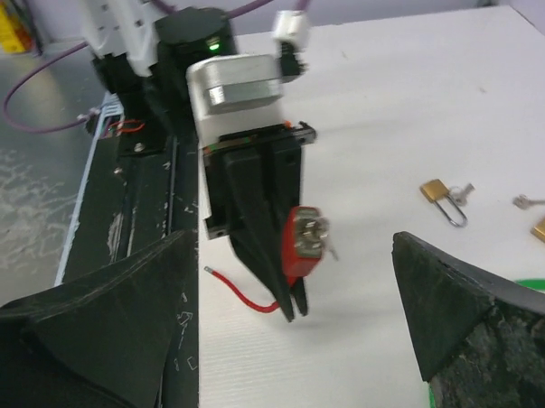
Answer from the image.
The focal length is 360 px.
<question>Tell me the sideways offset of the silver key at (521, 201) relative to the end effector. Round it.</question>
<answer>Maybe 0.30 m right.</answer>
<question>Find the depth of the silver key at (521, 201). Round it.</question>
<answer>Estimated at 0.47 m.</answer>
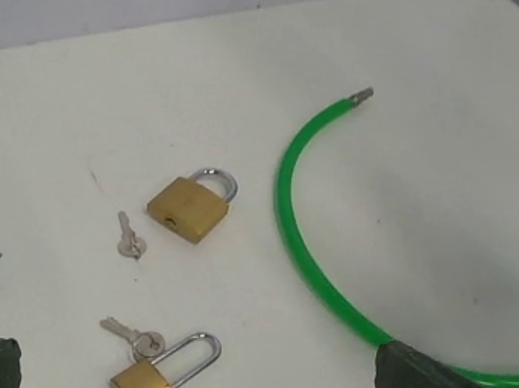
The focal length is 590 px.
<question>Tell me the sideways offset of the key at (147, 343) relative to the end effector. Round it.</question>
<answer>Maybe 0.04 m left.</answer>
<question>Find the depth of the padlock at (140, 385). Round it.</question>
<answer>Estimated at 0.35 m.</answer>
